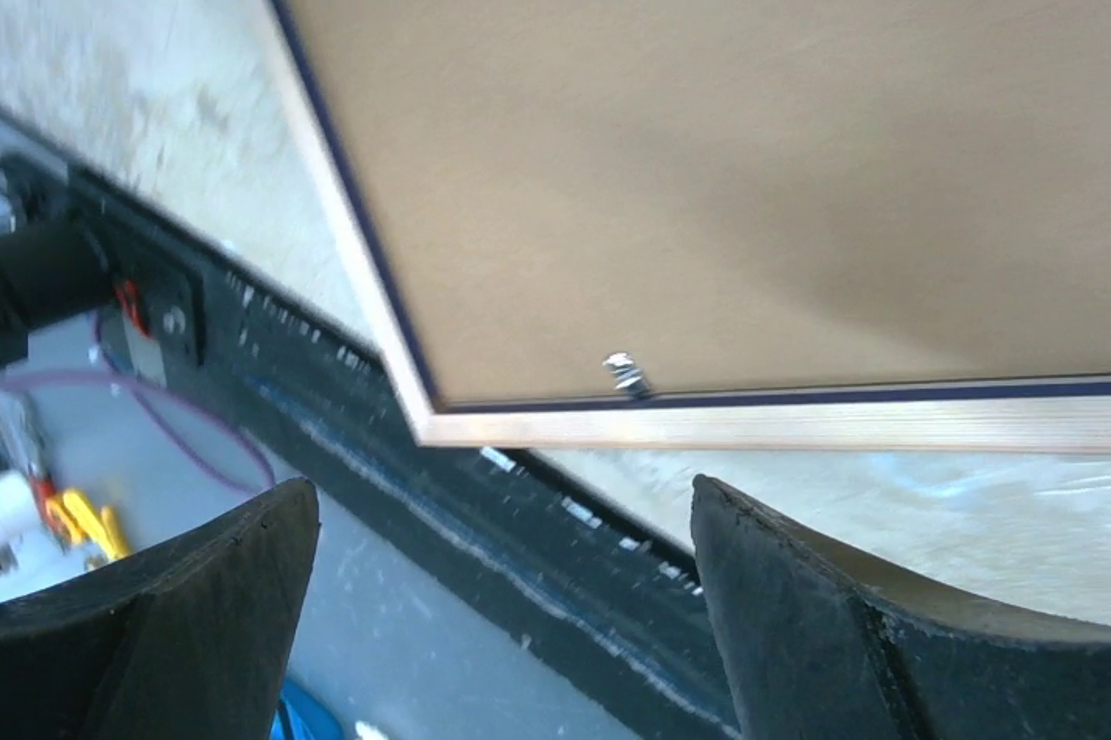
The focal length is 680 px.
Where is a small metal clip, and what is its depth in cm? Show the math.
Position in the image: (620, 363)
Edges: (615, 352), (638, 398)
Apparent size = √((638 - 615)² + (398 - 352)²) = 51 px
Actual size ≈ 1.8 cm
Distance from the camera = focal length · actual size / apparent size = 680 · 1.8 / 51 = 24.0 cm
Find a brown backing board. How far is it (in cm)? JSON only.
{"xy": [802, 191], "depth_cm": 17.9}
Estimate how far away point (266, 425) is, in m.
0.412
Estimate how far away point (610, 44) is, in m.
0.190
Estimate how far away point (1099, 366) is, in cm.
15.8
